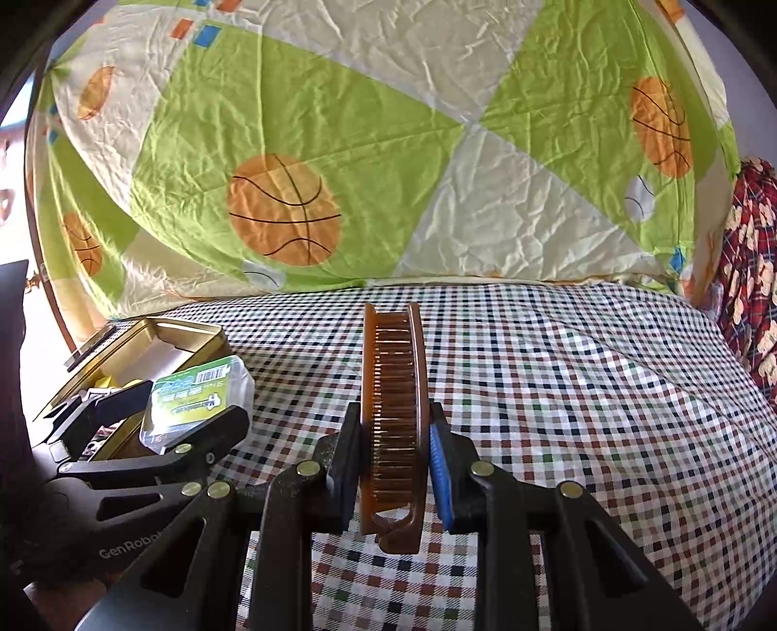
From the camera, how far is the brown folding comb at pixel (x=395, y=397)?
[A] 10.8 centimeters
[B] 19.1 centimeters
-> A
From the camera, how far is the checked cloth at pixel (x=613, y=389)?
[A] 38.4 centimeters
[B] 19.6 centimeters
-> B
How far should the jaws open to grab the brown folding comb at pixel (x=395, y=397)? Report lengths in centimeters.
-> 2.4 centimeters
